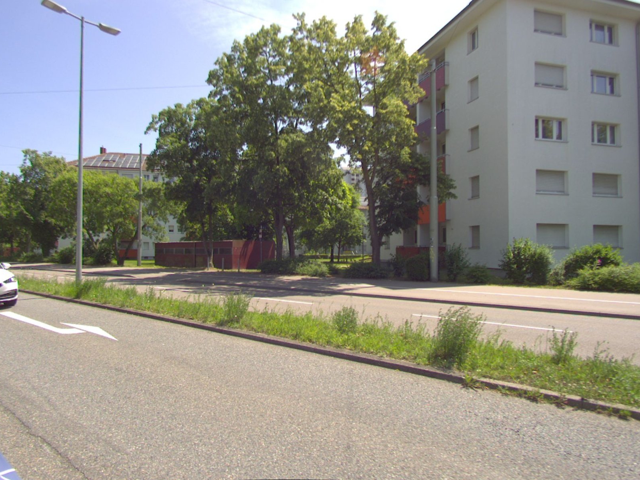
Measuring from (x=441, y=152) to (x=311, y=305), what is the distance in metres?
19.1

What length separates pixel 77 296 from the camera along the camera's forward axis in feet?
35.2

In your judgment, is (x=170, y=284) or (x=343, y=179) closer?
(x=170, y=284)

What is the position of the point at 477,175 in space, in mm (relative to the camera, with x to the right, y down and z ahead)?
(8490, -3412, 22302)

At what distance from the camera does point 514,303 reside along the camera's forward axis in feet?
37.8

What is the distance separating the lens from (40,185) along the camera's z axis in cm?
4450

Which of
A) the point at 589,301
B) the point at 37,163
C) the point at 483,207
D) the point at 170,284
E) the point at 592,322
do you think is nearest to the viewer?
the point at 592,322

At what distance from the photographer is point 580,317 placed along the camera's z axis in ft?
31.7

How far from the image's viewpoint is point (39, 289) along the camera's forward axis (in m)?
12.9

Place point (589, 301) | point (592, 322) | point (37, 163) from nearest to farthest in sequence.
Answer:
point (592, 322) < point (589, 301) < point (37, 163)

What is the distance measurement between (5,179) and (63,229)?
18182 millimetres

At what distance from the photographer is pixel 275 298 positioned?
13258 mm

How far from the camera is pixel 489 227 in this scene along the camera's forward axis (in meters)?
21.4

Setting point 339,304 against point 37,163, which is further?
point 37,163

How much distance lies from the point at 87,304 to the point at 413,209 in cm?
1488

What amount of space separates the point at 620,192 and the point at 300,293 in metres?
18.7

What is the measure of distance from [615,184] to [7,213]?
212 ft

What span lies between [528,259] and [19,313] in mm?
17091

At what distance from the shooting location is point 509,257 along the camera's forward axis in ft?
65.8

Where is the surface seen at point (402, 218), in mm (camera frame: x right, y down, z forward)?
(3855, -985, 19218)

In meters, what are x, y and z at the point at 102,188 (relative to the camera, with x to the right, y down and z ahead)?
(-20.64, -4.76, 36.46)

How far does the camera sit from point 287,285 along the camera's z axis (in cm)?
1802

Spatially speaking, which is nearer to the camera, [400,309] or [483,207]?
[400,309]
